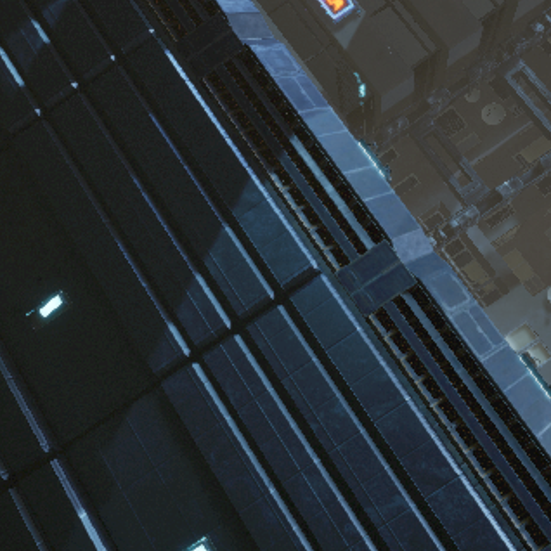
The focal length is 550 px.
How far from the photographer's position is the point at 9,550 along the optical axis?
9653 millimetres

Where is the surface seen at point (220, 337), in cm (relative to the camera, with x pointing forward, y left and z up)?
(1027, 99, -120)

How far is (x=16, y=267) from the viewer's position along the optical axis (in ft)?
37.7

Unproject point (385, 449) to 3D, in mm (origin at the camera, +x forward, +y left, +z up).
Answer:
(9034, -1893, -3005)

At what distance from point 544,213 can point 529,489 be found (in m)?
19.4

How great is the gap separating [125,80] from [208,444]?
7.38 metres

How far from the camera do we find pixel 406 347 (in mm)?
10081

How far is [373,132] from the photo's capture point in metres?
24.5

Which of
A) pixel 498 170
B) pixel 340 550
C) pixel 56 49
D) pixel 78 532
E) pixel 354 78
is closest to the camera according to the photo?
pixel 340 550

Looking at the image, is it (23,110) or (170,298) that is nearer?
(170,298)

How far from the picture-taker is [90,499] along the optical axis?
10.1 meters

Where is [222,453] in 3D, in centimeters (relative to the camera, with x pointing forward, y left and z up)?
(945, 92, -317)

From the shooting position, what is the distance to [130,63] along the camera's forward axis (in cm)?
1206

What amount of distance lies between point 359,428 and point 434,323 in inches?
96.6

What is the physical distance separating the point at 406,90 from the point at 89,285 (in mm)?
15833

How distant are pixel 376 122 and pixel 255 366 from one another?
54.0 ft

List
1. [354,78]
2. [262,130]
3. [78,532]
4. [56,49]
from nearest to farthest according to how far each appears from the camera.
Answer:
[78,532], [262,130], [56,49], [354,78]

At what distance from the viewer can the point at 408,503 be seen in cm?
863

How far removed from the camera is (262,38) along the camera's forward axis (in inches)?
515

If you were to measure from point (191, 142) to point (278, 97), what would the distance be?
6.69 feet

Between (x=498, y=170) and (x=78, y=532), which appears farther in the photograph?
(x=498, y=170)

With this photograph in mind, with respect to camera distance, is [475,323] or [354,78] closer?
[475,323]

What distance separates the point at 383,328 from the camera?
33.0 ft
